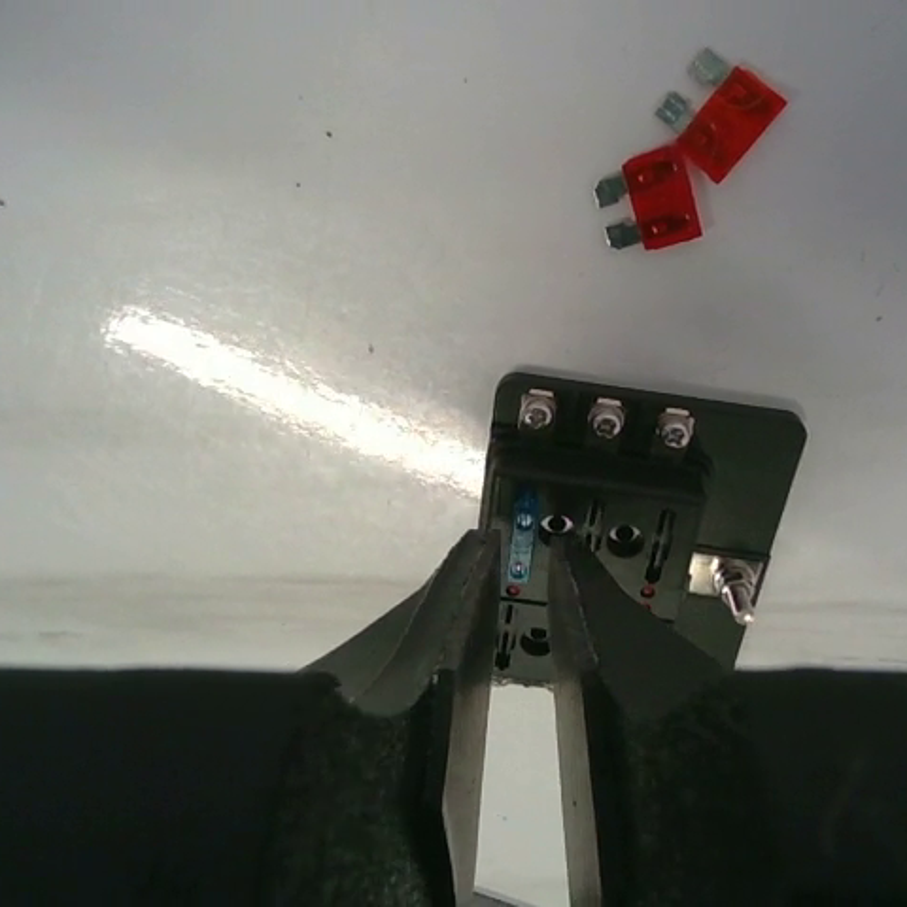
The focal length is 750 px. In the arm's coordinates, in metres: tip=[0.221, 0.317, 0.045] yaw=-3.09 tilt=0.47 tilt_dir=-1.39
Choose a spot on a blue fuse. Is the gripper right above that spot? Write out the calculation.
Blue fuse: at (528, 505)
Going straight down, the gripper lands at: (513, 520)
Gap right in the picture ≈ 0.003 m
Gap up in the picture ≈ 0.004 m
Picture right, in the arm's axes = (cos(yaw), sin(yaw)) = (cos(-3.09), sin(-3.09)) = (-0.999, -0.052)
Picture up, in the arm's axes = (-sin(yaw), cos(yaw)) = (0.052, -0.999)
Move = gap right × picture right + gap up × picture up = 0.003 × (-0.999, -0.052) + 0.004 × (0.052, -0.999) = (-0.003, -0.004) m
New position = tip + move = (0.221, 0.317) + (-0.003, -0.004) = (0.218, 0.313) m
Distance to move = √((-0.003)² + (-0.004)²) = 0.005 m
Lined up (within 0.02 m)? 0.005 < 0.02, so yes
